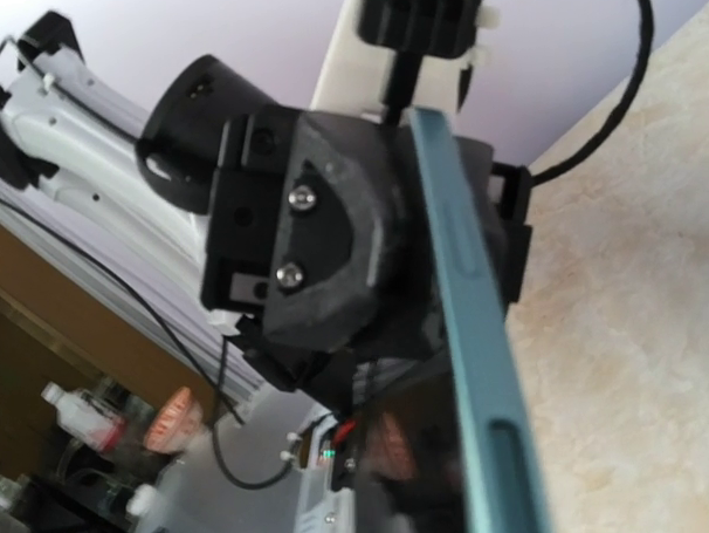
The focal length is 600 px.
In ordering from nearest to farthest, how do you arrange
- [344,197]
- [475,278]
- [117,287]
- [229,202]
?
[475,278], [344,197], [229,202], [117,287]

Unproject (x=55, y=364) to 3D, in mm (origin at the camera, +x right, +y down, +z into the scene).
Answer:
(-2876, 950, 5335)

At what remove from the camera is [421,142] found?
107mm

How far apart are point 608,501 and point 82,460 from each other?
321.0 centimetres

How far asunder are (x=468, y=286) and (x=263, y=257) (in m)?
0.11

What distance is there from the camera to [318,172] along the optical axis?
0.504ft

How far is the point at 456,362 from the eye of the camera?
6.4cm

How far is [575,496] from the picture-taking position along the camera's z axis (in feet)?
0.97

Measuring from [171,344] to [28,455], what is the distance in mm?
5298

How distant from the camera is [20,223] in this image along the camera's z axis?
0.71 m

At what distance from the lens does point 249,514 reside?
1.890 ft

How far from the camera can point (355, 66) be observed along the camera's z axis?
0.602 feet

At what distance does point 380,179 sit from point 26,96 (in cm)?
31.0

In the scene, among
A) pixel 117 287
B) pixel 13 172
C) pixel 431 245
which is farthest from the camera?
pixel 117 287

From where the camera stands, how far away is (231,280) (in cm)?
18.7

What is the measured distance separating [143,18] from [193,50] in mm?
69

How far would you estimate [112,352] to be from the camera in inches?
63.03

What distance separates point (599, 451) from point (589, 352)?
76mm

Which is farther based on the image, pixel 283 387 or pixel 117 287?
pixel 117 287

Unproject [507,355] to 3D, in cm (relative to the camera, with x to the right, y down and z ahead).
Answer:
(1.7, 1.0, 6.4)

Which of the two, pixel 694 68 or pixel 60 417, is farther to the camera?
pixel 60 417

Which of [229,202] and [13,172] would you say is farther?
[13,172]

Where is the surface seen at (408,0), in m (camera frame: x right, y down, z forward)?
(0.016, -0.076, 0.161)
